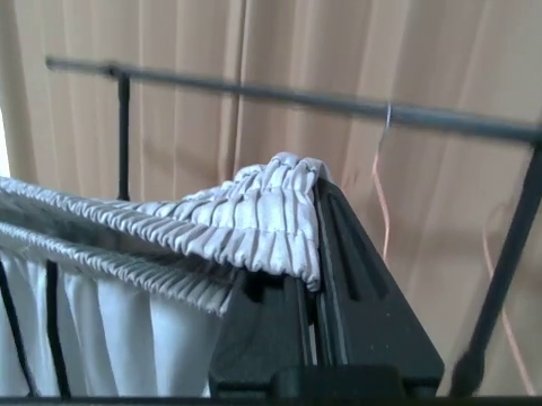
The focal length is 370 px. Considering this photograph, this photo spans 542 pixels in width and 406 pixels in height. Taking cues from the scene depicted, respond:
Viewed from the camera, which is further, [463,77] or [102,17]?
[102,17]

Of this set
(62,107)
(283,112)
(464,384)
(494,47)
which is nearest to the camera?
(464,384)

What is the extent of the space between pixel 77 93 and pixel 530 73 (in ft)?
3.52

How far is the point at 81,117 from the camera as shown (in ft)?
3.50

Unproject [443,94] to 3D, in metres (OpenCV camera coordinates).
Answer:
(0.305, -0.194, 0.650)

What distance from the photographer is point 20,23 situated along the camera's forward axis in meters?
1.09

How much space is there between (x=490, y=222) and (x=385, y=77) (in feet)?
1.08

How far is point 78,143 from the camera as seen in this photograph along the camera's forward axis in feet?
3.64

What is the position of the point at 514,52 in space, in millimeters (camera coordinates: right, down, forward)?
(392, -243, 586)

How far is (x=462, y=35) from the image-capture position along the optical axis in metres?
0.61

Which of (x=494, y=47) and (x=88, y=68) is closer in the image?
(x=494, y=47)

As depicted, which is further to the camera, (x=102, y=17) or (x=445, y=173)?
(x=102, y=17)

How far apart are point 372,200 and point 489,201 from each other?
214 millimetres

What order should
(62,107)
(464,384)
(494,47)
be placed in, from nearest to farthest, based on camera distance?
(464,384) < (494,47) < (62,107)

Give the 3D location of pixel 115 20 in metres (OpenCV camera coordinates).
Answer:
(-0.383, -0.450, 0.906)

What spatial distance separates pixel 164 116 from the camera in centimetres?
90.3

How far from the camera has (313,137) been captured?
0.77 metres

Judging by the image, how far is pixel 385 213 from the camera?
757 mm

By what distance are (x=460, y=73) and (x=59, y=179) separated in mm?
1213

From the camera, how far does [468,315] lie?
725 mm

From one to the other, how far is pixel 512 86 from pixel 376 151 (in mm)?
245

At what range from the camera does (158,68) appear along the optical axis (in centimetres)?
87.9

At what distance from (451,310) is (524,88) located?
1.431 feet
